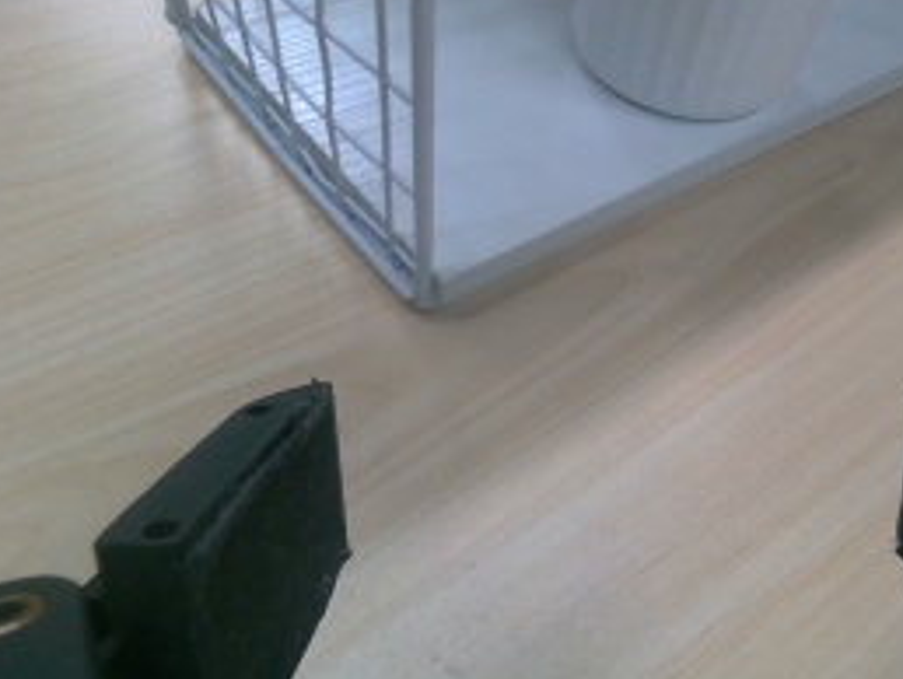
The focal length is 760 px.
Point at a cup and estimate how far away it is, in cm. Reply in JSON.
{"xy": [698, 40], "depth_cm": 22.8}
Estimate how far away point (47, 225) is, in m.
0.21
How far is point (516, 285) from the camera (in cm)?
22.3
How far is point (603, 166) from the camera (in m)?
0.24
